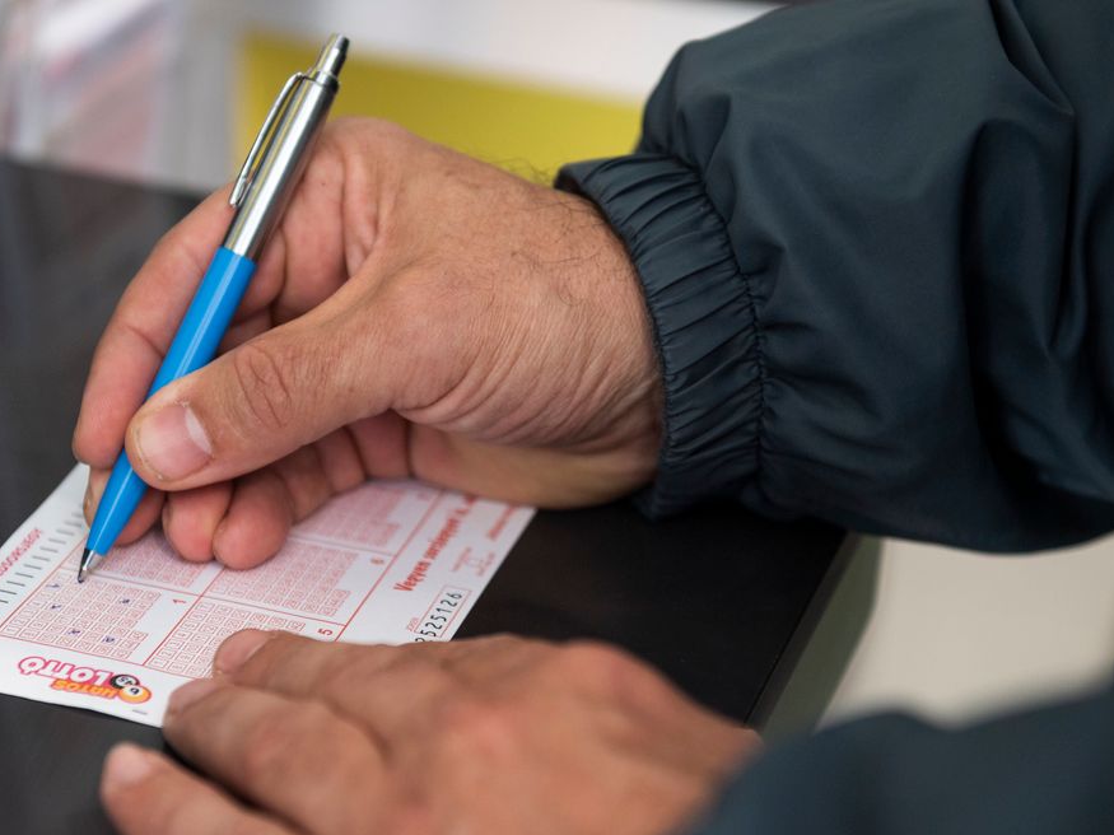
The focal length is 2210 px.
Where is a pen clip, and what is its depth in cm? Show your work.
Position in the image: (262, 141)
Edges: (229, 205), (297, 73)
Apparent span = √((297 − 229)² + (205 − 73)²) = 148 px
Real span ≈ 3.2 cm
Depth = focal length × real span ÷ apparent span = 2210 × 3.2 ÷ 148 = 47.8 cm
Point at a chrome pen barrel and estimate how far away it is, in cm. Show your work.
Position in the image: (283, 150)
Edges: (234, 252), (339, 36)
Apparent span = √((339 − 234)² + (252 − 36)²) = 240 px
Real span ≈ 5.2 cm
Depth = focal length × real span ÷ apparent span = 2210 × 5.2 ÷ 240 = 47.9 cm
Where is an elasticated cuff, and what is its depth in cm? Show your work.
Position in the image: (685, 323)
Edges: (646, 154), (728, 494)
Apparent span = √((728 − 646)² + (494 − 154)²) = 350 px
Real span ≈ 7.4 cm
Depth = focal length × real span ÷ apparent span = 2210 × 7.4 ÷ 350 = 46.7 cm
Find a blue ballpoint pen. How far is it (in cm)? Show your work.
Position in the image: (229, 264)
Edges: (79, 579), (335, 35)
Apparent span = √((335 − 79)² + (579 − 35)²) = 601 px
Real span ≈ 13.0 cm
Depth = focal length × real span ÷ apparent span = 2210 × 13.0 ÷ 601 = 47.8 cm
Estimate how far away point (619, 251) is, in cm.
47.9
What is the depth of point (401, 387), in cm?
46.0
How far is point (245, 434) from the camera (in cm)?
45.2
